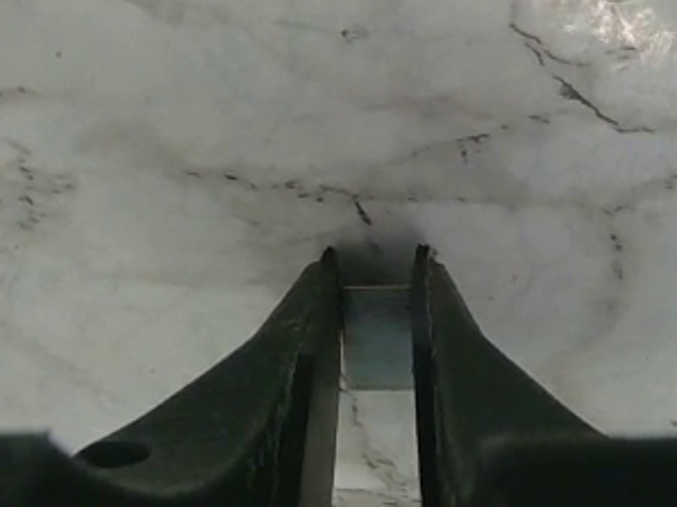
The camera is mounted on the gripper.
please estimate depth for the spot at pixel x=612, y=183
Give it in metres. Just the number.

0.138

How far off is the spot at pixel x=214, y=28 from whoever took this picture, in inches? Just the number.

5.0

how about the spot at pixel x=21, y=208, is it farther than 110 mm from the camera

Yes

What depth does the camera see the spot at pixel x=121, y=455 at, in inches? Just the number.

3.0

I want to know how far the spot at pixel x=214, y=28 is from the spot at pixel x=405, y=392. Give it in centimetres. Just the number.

7.8

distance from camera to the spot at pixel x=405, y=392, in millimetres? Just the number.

169

